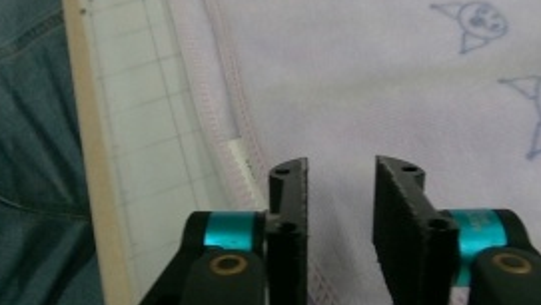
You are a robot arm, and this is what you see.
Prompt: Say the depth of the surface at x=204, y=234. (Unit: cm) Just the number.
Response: 8.3

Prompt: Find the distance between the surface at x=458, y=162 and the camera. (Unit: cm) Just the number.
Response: 14.3

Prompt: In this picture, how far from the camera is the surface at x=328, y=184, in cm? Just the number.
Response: 13.8

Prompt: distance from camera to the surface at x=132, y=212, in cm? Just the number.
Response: 14.6

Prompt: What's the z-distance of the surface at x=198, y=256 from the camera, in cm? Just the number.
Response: 7.9

